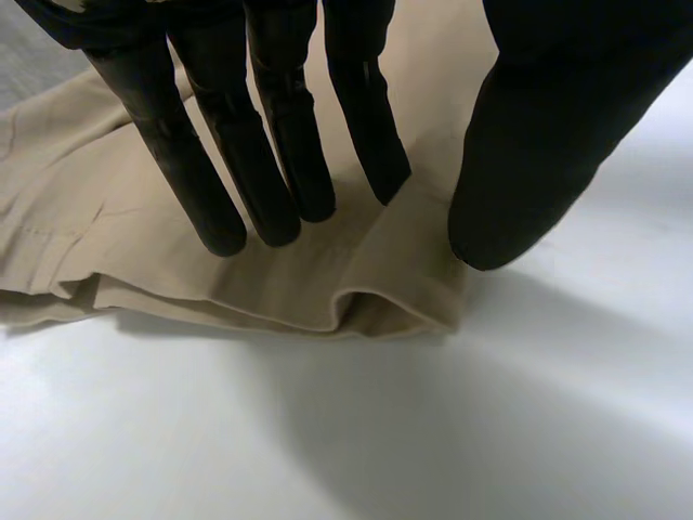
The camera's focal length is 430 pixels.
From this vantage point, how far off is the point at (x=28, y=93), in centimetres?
Approximately 63.4 cm.
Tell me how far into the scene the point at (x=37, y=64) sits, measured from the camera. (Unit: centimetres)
About 63.1 cm from the camera.
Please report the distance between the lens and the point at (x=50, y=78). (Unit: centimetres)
Roughly 64.8 cm from the viewpoint.
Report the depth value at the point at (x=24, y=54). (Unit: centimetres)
It's 61.8 cm away.
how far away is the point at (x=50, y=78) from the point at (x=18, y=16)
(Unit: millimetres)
It's about 82 mm.
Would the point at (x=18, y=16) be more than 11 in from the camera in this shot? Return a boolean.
True
